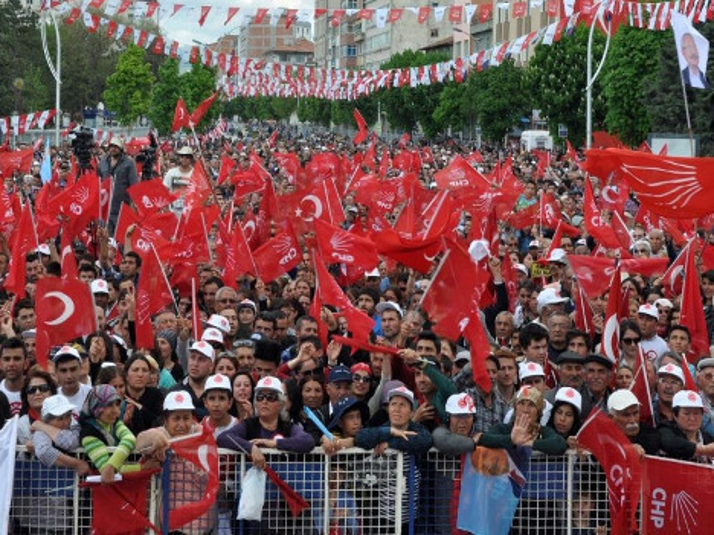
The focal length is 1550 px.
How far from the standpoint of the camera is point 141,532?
7969 millimetres

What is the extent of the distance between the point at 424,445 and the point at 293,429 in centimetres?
72

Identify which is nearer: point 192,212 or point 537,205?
point 192,212

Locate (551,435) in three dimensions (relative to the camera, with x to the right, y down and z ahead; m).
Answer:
(1.02, 0.88, 8.19)

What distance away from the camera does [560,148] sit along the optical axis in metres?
61.3

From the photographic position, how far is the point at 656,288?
45.3 feet

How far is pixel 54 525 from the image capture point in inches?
312

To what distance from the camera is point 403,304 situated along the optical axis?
1442 centimetres

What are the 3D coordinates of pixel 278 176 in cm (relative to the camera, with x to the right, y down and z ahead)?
(-195, -228, 3852)

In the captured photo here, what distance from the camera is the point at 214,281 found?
14243mm

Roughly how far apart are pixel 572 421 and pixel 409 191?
10.7m

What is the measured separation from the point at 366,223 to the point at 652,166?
11.2 m

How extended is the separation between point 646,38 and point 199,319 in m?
43.2

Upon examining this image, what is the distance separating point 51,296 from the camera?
34.3 ft

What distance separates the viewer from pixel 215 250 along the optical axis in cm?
1643

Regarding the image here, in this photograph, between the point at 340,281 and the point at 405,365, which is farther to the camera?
the point at 340,281

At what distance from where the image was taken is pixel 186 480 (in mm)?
7987

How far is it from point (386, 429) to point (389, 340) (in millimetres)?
3138

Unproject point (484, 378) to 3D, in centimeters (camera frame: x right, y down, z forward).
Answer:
(75, 66, 920)

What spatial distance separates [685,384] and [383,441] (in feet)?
6.92

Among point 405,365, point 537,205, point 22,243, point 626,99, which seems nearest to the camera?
point 405,365

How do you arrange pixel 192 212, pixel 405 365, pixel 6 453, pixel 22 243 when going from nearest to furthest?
pixel 6 453 → pixel 405 365 → pixel 22 243 → pixel 192 212
